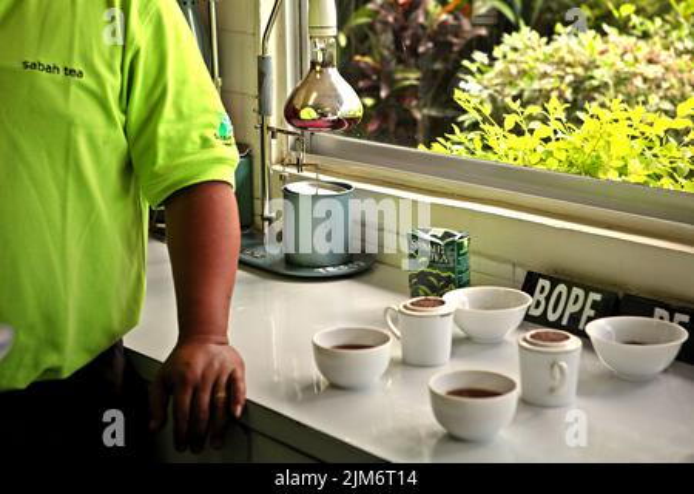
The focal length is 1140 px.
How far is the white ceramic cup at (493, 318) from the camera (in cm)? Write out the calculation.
Endpoints: (444, 298), (532, 298)
Physical size ≈ 14.0 cm
Apparent size = 532 − 444 = 88 px
Distance from the camera = focal length × physical size ÷ apparent size = 1140 × 14.0 ÷ 88 = 181.4 cm
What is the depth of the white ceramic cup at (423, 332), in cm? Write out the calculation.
Endpoints: (383, 317), (454, 317)
Physical size ≈ 10.5 cm
Apparent size = 454 − 383 = 71 px
Distance from the camera = focal length × physical size ÷ apparent size = 1140 × 10.5 ÷ 71 = 168.6 cm
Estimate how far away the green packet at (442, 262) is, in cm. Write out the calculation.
Endpoints: (439, 228), (439, 296)
Physical size ≈ 11.7 cm
Apparent size = 296 − 228 = 68 px
Distance from the camera = focal length × physical size ÷ apparent size = 1140 × 11.7 ÷ 68 = 196.1 cm
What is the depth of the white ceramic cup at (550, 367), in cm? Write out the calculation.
Endpoints: (550, 328), (550, 407)
Physical size ≈ 10.5 cm
Apparent size = 407 − 328 = 79 px
Distance from the camera = focal length × physical size ÷ apparent size = 1140 × 10.5 ÷ 79 = 151.5 cm
